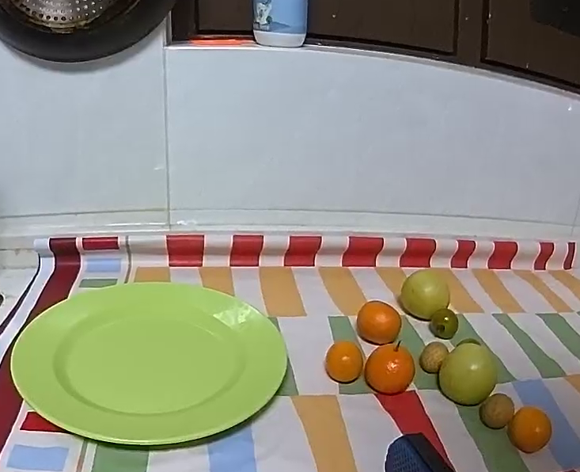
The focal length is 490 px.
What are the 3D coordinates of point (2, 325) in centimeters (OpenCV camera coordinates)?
(-27.5, 8.2, 40.4)

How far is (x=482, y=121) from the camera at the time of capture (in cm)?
57.4

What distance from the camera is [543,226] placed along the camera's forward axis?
65.1 centimetres

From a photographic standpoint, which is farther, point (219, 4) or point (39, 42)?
point (219, 4)

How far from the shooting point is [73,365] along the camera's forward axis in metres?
0.351

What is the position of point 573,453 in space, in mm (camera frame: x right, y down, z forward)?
(240, 160, 318)

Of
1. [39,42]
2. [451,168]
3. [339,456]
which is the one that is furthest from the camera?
[451,168]

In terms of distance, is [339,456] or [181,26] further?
[181,26]

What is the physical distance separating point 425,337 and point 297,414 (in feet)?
0.569

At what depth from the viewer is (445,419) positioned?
13.84 inches

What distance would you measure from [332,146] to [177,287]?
23.8cm

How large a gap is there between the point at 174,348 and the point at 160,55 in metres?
0.303

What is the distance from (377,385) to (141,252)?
0.308 m

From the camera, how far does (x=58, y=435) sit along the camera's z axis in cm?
28.7

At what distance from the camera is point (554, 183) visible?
629mm

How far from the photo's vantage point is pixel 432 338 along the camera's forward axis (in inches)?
18.04

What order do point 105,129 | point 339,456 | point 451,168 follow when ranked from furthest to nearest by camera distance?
point 451,168, point 105,129, point 339,456

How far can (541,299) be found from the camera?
22.01 inches

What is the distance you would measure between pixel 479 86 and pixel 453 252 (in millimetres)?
211

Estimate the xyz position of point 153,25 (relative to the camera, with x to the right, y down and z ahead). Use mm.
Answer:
(-130, -220, 456)

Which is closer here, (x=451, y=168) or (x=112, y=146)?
(x=112, y=146)

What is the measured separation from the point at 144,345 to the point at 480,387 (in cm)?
28.3

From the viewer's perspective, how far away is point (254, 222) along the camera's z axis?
0.570 metres
